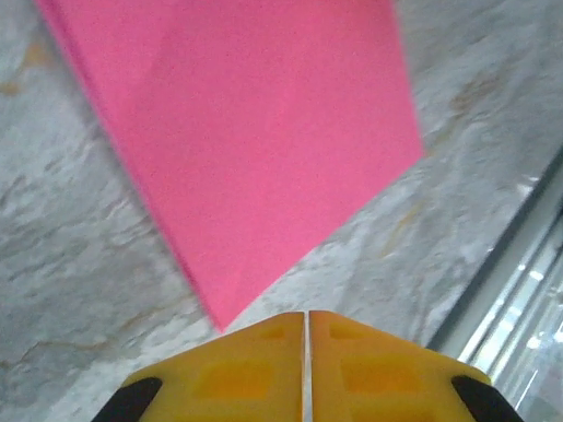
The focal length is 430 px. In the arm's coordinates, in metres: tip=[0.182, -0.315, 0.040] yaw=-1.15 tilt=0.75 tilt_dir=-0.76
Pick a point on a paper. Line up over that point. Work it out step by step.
Paper: pixel (250, 97)
Spot straight below the gripper: (236, 291)
Gap right in the picture ≈ 0.005 m
Gap up in the picture ≈ 0.050 m
Picture right, in the arm's axes = (cos(yaw), sin(yaw)) = (cos(-1.15), sin(-1.15)) = (0.408, -0.913)
Picture up, in the arm's axes = (-sin(yaw), cos(yaw)) = (0.913, 0.408)
Move = gap right × picture right + gap up × picture up = 0.005 × (0.408, -0.913) + 0.050 × (0.913, 0.408) = (0.048, 0.016) m
New position = tip + move = (0.182, -0.315) + (0.048, 0.016) = (0.230, -0.299) m
Length of the move = √(0.048² + 0.016²) = 0.051 m
Lined up before moving (within 0.02 m)? 0.051 ≥ 0.02, so no
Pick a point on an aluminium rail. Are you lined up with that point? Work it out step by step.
Aluminium rail: pixel (535, 229)
Spot straight below the gripper: (236, 291)
Gap right in the picture ≈ 0.207 m
Gap up in the picture ≈ -0.027 m (as if seen from straight overhead; perspective puts the point's pixel above the landing spot)
Picture right, in the arm's axes = (cos(yaw), sin(yaw)) = (cos(-1.15), sin(-1.15)) = (0.408, -0.913)
Picture up, in the arm's axes = (-sin(yaw), cos(yaw)) = (0.913, 0.408)
Move = gap right × picture right + gap up × picture up = 0.207 × (0.408, -0.913) + (-0.027) × (0.913, 0.408) = (0.060, -0.200) m
New position = tip + move = (0.182, -0.315) + (0.060, -0.200) = (0.242, -0.515) m
Length of the move = √(0.060² + (-0.200)²) = 0.209 m
Lined up (within 0.02 m)? 0.209 ≥ 0.02, so no
